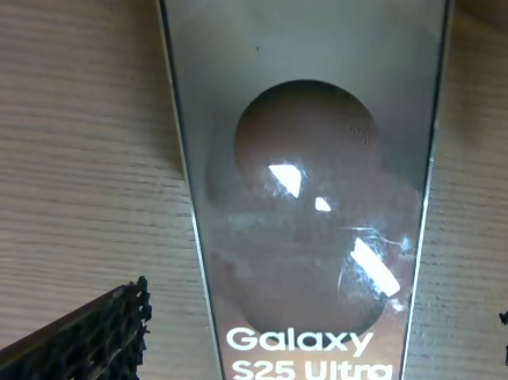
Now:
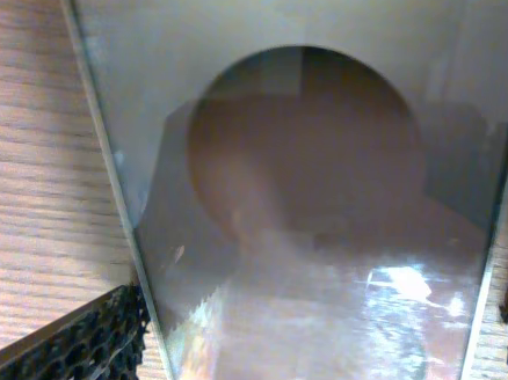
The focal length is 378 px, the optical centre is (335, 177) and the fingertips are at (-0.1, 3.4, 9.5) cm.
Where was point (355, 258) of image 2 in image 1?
[339, 212]
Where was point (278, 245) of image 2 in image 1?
[288, 203]
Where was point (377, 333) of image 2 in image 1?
[354, 263]
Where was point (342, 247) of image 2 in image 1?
[330, 204]
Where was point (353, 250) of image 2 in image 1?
[337, 207]
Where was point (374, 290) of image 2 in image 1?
[351, 233]
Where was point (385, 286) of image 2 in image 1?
[359, 230]
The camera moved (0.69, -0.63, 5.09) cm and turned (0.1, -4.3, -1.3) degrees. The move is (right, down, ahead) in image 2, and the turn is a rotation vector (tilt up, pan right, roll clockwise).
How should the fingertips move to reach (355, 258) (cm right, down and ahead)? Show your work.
In image 1: (339, 212)
Lens distortion: small
Corrected for the turn = (339, 212) rotated by (-0.1, 4.3, 1.3) degrees = (367, 213)
Parallax in y = 213 − 258 = -45 px
Pixels from centre = 213 − 177 = 36 px
Depth = (focal length × move down − pixels from centre × move ahead) / parallax = (378 × (-0.63) − 36 × 5.09) / (-45) = (-238.14 − 183.24) / (-45) = -421.38 / (-45) = 9.4 cm
Right of the camera = (x − centre x) × depth / focal length = (355 − 335) × 9.4 / 378 = 0.5 cm
Down from the camera = (y − centre y) × depth / focal length = (258 − 177) × 9.4 / 378 = 2.0 cm
From the fingertips = (right, down, depth) − fingertips = (0.5, 2.0, 9.4) − (-0.1, 3.4, 9.5) = (0.6, -1.4, -0.1) cm
Between the fingers? maybe
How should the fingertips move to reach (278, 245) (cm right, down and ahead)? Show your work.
In image 1: (288, 203)
Lens distortion: small
Corrected for the turn = (288, 203) rotated by (-0.1, 4.3, 1.3) degrees = (316, 203)
Parallax in y = 203 − 245 = -42 px
Pixels from centre = 203 − 177 = 26 px
Depth = (focal length × move down − pixels from centre × move ahead) / parallax = (378 × (-0.63) − 26 × 5.09) / (-42) = (-238.14 − 132.34) / (-42) = -370.48 / (-42) = 8.8 cm
Right of the camera = (x − centre x) × depth / focal length = (278 − 335) × 8.8 / 378 = -1.3 cm
Down from the camera = (y − centre y) × depth / focal length = (245 − 177) × 8.8 / 378 = 1.6 cm
From the fingertips = (right, down, depth) − fingertips = (-1.3, 1.6, 8.8) − (-0.1, 3.4, 9.5) = (-1.2, -1.8, -0.7) cm
Between the fingers? no
